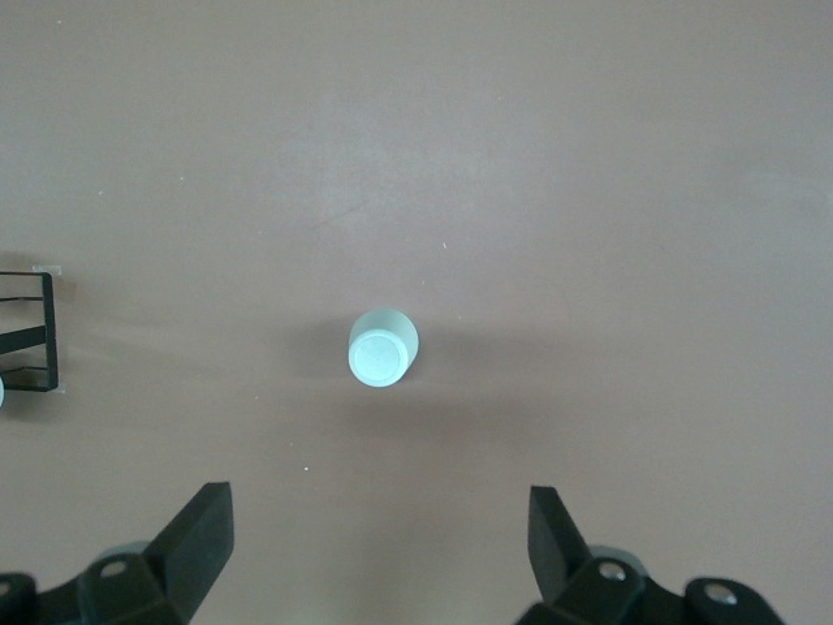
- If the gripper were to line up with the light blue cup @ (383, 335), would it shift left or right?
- With respect to the fingers, the light blue cup @ (383, 335) is located on the left.
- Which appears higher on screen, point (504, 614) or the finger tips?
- In the photo, the finger tips appear higher than point (504, 614).
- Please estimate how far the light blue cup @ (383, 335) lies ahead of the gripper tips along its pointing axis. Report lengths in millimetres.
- To be level with the light blue cup @ (383, 335), the gripper must still advance 310 millimetres.
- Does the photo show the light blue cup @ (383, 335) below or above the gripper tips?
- The light blue cup @ (383, 335) appears above the gripper tips in the photo.
